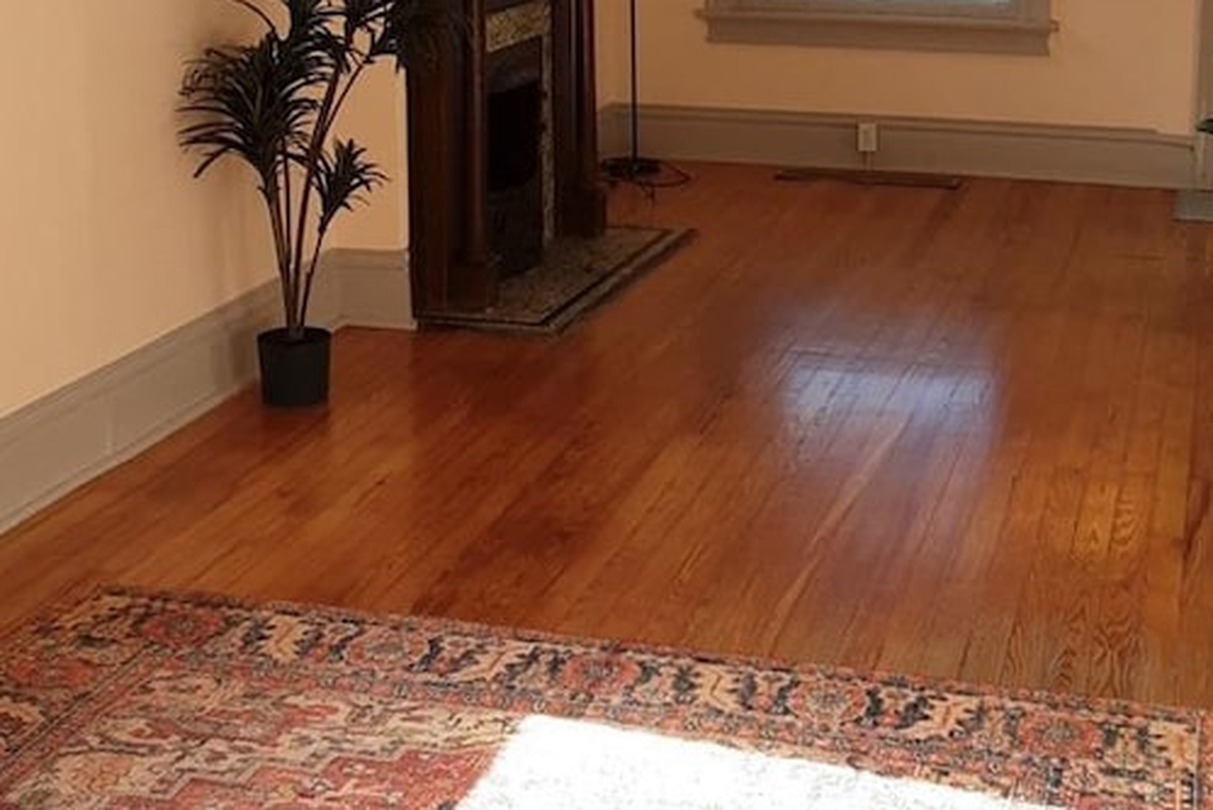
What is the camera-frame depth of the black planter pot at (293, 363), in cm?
515.6
